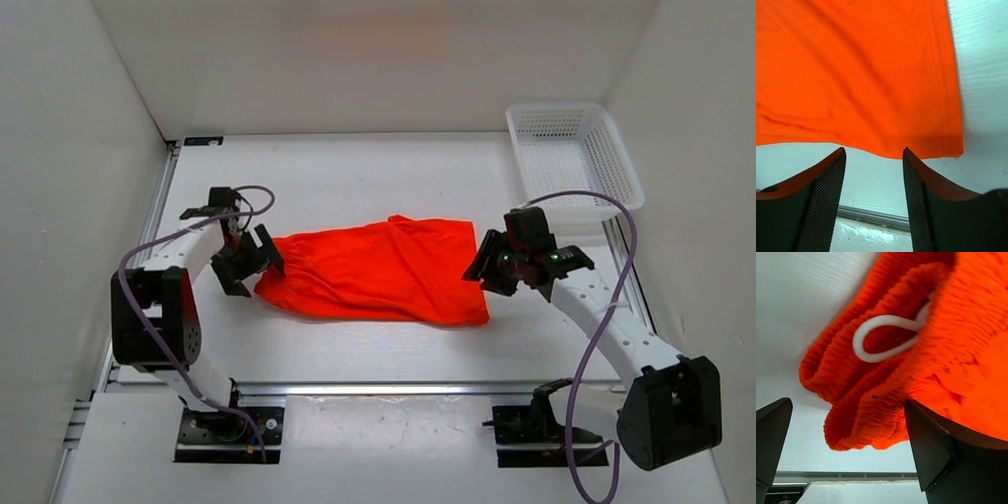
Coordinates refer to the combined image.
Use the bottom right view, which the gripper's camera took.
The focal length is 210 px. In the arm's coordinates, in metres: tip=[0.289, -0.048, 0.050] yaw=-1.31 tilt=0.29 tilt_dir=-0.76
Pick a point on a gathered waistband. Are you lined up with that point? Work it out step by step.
Gathered waistband: at (863, 405)
Going straight down, the gripper lands at: (846, 400)
Offset right in the picture: about 0.009 m
Offset up in the picture: about 0.009 m (measured in the arm's xy plane; from this camera angle, the point appears below the landing spot)
Picture right, in the arm's axes = (cos(yaw), sin(yaw)) = (cos(-1.31), sin(-1.31)) = (0.258, -0.966)
Picture up, in the arm's axes = (-sin(yaw), cos(yaw)) = (0.966, 0.258)
Move = offset right * picture right + offset up * picture up = 0.009 * (0.258, -0.966) + 0.009 * (0.966, 0.258) = (0.011, -0.006) m
New position = tip + move = (0.289, -0.048) + (0.011, -0.006) = (0.300, -0.054) m
Length of the move = sqrt(0.011^2 + (-0.006)^2) = 0.013 m
Lined up (within 0.02 m)? 0.013 < 0.02, so yes
